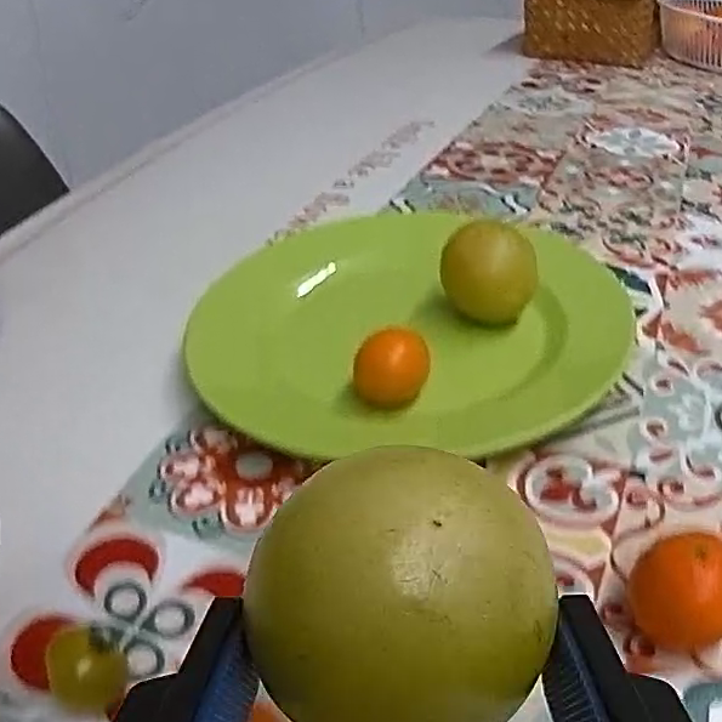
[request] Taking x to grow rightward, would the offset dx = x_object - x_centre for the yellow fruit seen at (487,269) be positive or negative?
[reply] positive
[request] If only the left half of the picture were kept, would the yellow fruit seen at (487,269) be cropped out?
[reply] yes
